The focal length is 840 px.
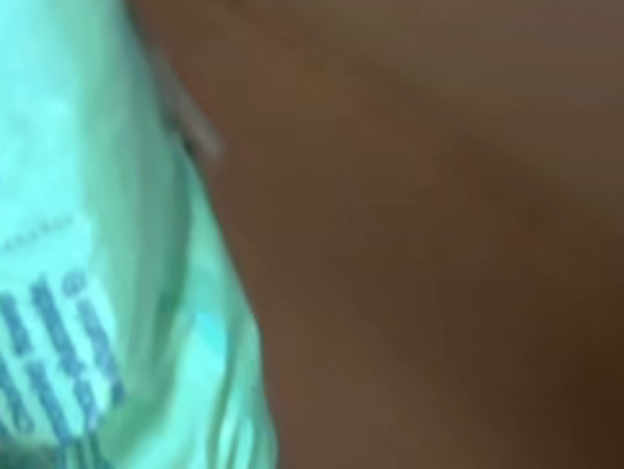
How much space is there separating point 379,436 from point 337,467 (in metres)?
0.03

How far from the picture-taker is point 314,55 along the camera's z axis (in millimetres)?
435

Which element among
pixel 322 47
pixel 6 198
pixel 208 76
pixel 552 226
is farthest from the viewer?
pixel 552 226

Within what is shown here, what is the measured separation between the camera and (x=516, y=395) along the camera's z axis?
0.45m

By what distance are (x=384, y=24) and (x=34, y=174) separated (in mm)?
382

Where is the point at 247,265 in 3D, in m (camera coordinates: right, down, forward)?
(-0.031, 0.015, 0.391)

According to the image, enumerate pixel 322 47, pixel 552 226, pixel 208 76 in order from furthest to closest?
pixel 552 226
pixel 322 47
pixel 208 76

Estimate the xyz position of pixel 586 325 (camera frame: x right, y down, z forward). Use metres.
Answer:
(0.143, 0.049, 0.478)

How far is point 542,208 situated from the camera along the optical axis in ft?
1.58

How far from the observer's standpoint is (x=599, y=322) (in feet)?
1.58

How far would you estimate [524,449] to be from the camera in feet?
1.45

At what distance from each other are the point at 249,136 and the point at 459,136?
121 millimetres

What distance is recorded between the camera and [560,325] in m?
0.47

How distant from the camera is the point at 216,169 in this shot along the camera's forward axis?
15.56 inches

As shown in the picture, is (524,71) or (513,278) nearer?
(524,71)

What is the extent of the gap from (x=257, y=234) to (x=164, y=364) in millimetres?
322

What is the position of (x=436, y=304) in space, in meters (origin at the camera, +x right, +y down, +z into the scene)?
(0.060, 0.035, 0.436)

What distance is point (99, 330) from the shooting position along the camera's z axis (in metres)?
0.07

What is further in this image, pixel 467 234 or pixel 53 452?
pixel 467 234

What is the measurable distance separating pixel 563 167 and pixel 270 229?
6.66 inches

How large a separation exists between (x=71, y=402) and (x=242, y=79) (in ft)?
1.17

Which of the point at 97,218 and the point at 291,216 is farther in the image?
the point at 291,216

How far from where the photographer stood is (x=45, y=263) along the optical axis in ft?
0.21
